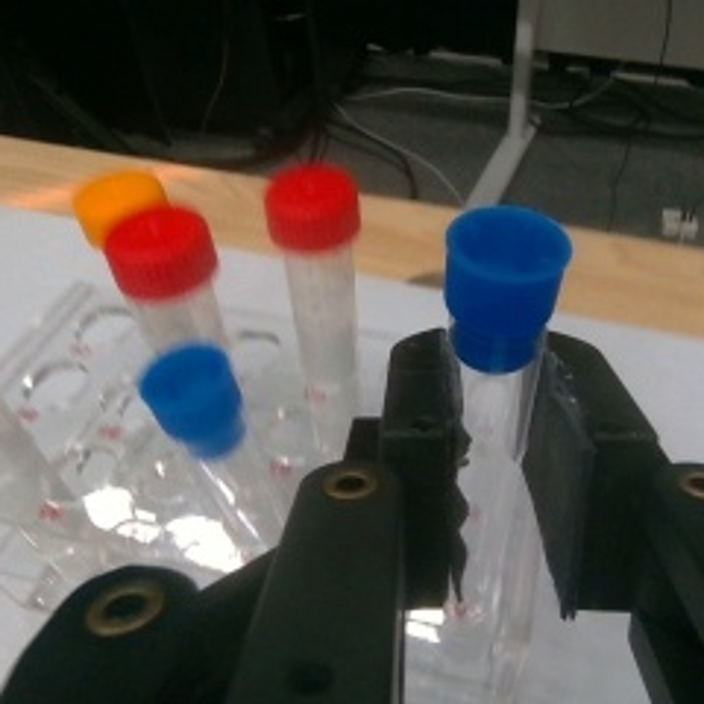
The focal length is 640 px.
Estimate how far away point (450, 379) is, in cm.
8.3
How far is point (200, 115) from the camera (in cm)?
148.8
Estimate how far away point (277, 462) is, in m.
0.158
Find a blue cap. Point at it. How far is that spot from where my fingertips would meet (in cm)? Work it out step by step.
Where the fingertips would meet: at (477, 388), depth ≈ 11.2 cm
Blue cap: at (508, 244), depth ≈ 7.2 cm
Ahead = object depth − fingertip depth = 7.2 − 11.2 = -4.0 cm
Right of the fingertips ≈ 0.0 cm
Down from the fingertips ≈ -1.8 cm
Distance = √(ahead² + right² + down²) = √((-4.0)² + 0.0² + (-1.8)²) = 4.4 cm
